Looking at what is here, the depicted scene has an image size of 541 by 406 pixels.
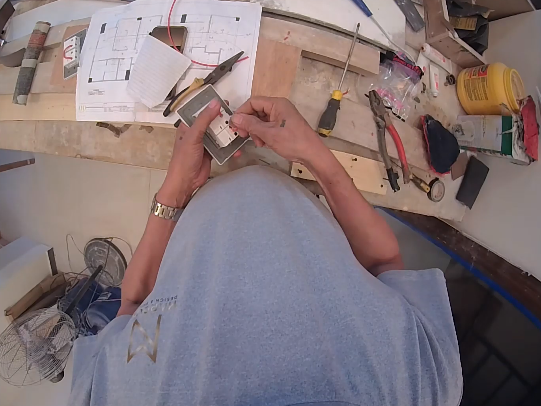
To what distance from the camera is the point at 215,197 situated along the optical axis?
0.34 meters

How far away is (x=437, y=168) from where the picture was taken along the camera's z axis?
0.53m

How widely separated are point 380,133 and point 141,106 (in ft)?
1.72

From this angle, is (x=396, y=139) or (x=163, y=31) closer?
(x=163, y=31)

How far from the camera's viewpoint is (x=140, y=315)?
0.684ft

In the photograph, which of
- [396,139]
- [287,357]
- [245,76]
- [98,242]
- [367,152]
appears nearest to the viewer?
[287,357]

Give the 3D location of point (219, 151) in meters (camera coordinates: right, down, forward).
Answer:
(-0.085, -0.087, 0.398)

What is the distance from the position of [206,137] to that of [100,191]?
63.29 inches

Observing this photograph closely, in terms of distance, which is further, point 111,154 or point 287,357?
point 111,154

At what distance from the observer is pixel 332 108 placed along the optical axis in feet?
1.50

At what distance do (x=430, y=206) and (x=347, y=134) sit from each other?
393mm

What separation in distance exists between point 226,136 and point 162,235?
0.625 ft

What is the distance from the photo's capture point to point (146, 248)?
35.6 cm

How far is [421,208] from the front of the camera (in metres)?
0.63

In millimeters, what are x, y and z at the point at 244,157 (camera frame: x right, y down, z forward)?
(-60, -105, 547)

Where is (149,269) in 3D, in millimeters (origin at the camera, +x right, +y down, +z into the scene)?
(-198, 112, 356)

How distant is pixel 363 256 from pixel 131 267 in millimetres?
400

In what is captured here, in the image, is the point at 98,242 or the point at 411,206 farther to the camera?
the point at 98,242

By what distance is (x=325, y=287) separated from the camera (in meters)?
0.23

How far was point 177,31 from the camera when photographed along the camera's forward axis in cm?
37.8

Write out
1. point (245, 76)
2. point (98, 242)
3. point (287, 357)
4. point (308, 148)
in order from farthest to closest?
point (98, 242) → point (245, 76) → point (308, 148) → point (287, 357)

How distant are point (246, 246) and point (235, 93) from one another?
12.50 inches

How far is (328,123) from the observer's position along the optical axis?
18.01 inches
